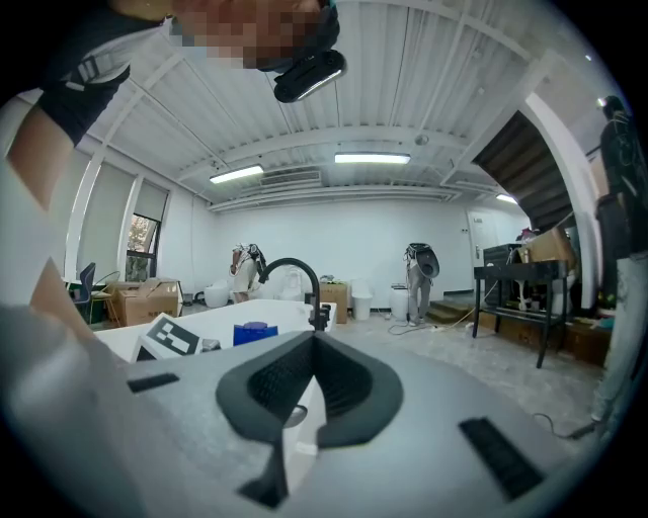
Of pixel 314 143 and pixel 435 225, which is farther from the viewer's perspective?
pixel 435 225

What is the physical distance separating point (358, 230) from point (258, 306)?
2.647 metres

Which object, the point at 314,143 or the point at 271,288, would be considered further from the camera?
the point at 271,288

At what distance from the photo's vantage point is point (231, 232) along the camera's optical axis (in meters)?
3.747

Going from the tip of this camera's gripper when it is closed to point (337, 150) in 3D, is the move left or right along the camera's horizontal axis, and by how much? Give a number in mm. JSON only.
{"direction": "right", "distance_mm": 372}

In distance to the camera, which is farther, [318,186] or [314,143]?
[318,186]

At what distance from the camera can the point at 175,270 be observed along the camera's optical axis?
103.51 inches

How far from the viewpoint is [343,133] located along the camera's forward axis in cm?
179.5

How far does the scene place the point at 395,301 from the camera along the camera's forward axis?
2.642 metres

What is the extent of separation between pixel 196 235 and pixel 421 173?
529.3 cm

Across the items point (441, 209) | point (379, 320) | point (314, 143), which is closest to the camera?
point (314, 143)

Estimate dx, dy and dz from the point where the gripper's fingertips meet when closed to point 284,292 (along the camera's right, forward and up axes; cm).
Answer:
(-62.2, 281.4, -63.4)

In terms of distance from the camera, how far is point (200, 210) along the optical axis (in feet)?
10.765

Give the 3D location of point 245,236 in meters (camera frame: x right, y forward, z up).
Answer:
(-1.787, 3.659, 0.551)

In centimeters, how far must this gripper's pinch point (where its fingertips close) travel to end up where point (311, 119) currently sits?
249.2

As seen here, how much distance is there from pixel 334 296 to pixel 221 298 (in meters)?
2.565

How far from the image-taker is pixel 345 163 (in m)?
2.560

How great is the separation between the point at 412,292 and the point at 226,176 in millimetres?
3771

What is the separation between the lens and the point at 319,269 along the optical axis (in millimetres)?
3298

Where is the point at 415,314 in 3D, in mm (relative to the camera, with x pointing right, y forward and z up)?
(1592, 2113, -901)

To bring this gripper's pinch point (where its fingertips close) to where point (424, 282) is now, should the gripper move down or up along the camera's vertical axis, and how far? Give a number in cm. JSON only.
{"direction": "down", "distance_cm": 33.2}

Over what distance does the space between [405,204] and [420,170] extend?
32.43 inches

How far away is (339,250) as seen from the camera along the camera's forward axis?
10.684 ft

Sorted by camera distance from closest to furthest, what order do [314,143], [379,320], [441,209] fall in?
[314,143] → [379,320] → [441,209]

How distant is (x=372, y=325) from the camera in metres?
2.285

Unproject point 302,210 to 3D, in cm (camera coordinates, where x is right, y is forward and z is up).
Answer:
(-32.2, 344.9, 109.3)

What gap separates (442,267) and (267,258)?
4.034m
